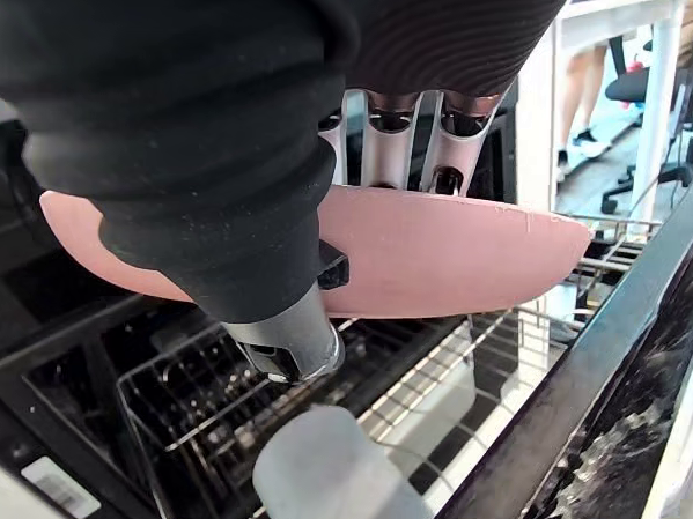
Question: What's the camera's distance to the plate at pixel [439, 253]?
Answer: Approx. 0.114 m.

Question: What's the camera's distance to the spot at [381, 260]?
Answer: Approx. 0.108 m.

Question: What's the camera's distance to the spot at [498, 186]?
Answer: Approx. 0.473 m.

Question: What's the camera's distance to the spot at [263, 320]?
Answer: Approx. 0.074 m.

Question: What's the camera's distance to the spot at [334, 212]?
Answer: Approx. 0.095 m.

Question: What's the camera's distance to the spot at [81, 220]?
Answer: Approx. 0.106 m.

